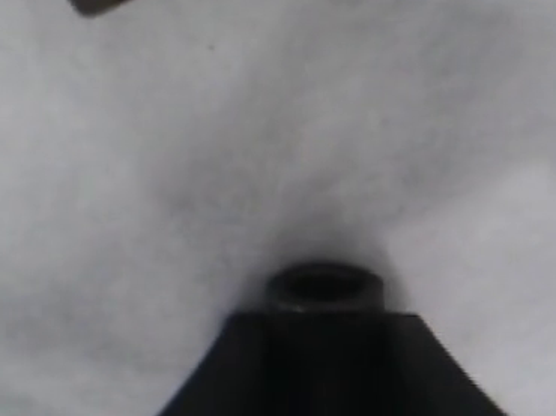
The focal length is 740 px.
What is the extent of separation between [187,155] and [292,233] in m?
0.021

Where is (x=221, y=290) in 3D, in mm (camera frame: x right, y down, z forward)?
(-9, 13, 118)

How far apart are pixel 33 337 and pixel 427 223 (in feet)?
0.207

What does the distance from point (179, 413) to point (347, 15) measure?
0.057 meters

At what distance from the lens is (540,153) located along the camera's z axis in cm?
11.8

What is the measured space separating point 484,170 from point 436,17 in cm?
2.7

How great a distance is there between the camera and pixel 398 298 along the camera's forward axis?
0.125m

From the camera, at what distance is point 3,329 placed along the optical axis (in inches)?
4.48

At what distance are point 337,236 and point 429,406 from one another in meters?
0.037

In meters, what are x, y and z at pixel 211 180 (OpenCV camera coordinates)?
(-0.010, -0.004, 0.110)

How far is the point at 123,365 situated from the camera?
0.120 metres

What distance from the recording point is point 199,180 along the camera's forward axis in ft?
0.358

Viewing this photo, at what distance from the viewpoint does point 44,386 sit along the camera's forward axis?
0.391 ft

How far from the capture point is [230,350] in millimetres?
103

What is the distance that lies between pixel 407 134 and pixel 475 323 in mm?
39

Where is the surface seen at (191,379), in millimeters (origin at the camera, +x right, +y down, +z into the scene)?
(-11, 22, 96)

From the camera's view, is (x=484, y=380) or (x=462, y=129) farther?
(x=484, y=380)

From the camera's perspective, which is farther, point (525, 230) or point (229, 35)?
point (525, 230)

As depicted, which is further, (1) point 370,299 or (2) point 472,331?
(2) point 472,331

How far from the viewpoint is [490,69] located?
110 mm

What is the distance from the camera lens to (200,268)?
0.115m
